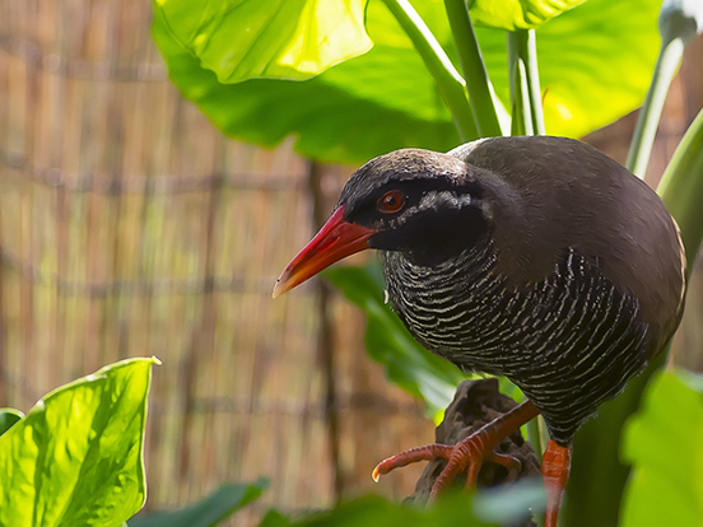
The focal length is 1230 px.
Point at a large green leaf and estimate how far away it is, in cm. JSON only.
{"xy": [396, 340], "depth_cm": 64.2}
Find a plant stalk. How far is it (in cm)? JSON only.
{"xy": [431, 55], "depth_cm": 48.2}
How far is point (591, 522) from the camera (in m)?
0.467
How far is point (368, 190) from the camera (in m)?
0.404
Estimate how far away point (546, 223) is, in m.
0.409
